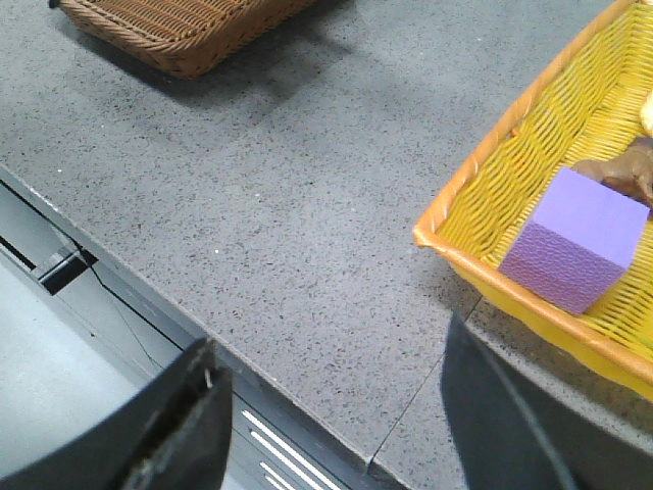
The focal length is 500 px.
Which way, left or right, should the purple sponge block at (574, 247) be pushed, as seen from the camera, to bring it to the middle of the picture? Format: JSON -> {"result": "left"}
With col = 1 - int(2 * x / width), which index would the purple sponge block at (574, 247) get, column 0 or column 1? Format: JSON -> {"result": "column 0"}
